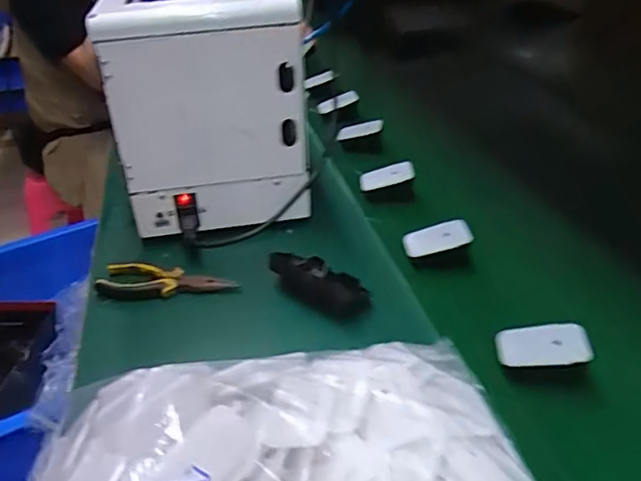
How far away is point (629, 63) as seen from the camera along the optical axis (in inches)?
63.44

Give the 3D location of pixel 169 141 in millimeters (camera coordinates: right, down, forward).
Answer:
(-173, -114, 606)

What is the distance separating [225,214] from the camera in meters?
0.666

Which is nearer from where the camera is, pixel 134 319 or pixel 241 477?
pixel 241 477

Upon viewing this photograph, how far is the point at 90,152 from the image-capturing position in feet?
3.919

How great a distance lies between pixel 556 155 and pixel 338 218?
4.724 ft

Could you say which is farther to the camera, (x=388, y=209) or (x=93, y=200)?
(x=93, y=200)

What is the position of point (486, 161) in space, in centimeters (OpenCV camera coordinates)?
(57.8, -28.2, 194.8)

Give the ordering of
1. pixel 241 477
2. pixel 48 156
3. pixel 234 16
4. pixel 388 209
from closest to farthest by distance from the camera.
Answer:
pixel 241 477, pixel 234 16, pixel 388 209, pixel 48 156

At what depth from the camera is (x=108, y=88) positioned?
56.0cm

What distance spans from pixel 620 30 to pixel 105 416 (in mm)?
1740

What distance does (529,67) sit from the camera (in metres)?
1.677

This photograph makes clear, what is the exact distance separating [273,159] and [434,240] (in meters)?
0.208

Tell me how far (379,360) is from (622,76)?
1.592 m

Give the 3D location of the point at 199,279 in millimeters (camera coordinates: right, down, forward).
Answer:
(-135, 42, 597)

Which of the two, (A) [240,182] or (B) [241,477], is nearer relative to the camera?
(B) [241,477]

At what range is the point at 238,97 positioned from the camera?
23.20 inches

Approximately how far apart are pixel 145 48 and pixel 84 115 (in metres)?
0.785

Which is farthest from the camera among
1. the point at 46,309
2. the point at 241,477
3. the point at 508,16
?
the point at 508,16

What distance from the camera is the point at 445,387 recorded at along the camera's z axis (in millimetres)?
411

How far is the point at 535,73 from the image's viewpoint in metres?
1.692

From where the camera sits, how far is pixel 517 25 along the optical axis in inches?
60.76

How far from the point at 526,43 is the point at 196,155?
132.0cm
